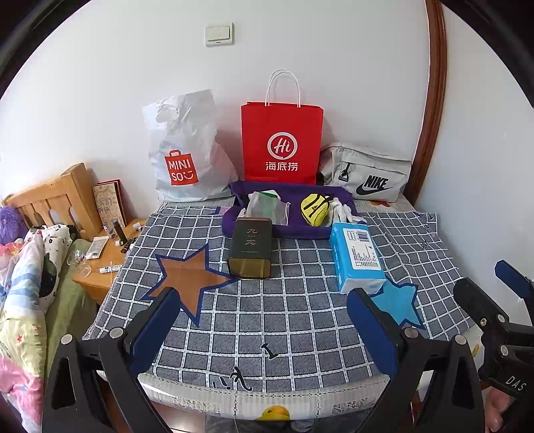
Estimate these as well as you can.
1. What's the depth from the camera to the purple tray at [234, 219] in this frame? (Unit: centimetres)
Roughly 47 centimetres from the viewpoint.
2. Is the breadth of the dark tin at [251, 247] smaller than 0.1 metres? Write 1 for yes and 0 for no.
1
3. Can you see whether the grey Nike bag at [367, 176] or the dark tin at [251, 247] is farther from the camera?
The grey Nike bag, it's more distant.
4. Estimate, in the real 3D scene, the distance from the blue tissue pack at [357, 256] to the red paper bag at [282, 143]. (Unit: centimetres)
I get 37 centimetres.
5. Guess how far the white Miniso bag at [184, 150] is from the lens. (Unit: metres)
Roughly 0.46 metres.
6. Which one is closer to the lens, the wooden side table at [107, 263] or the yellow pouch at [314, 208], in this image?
The yellow pouch is closest.
